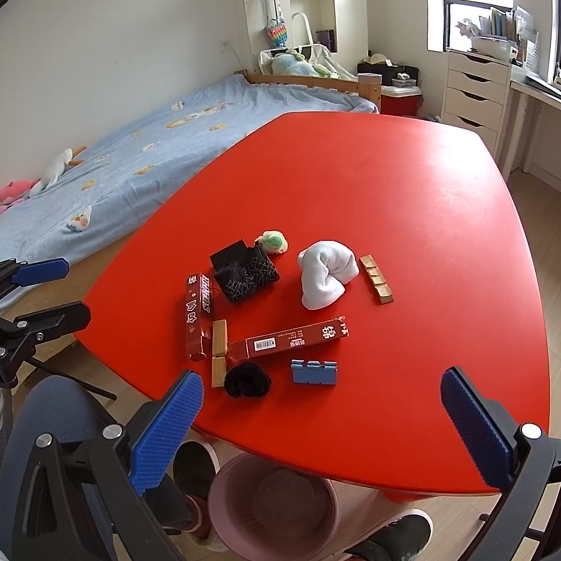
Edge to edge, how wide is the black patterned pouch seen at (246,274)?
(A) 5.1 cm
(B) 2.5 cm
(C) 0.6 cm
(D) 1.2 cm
(A) 5.1 cm
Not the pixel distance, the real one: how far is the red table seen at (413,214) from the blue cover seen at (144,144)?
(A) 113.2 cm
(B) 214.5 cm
(A) 113.2 cm
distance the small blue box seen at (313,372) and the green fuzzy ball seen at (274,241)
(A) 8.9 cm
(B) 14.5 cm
(B) 14.5 cm
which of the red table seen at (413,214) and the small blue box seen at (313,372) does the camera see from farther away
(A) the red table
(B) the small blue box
(A) the red table
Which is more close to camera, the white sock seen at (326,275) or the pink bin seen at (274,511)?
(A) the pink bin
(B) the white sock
(B) the white sock
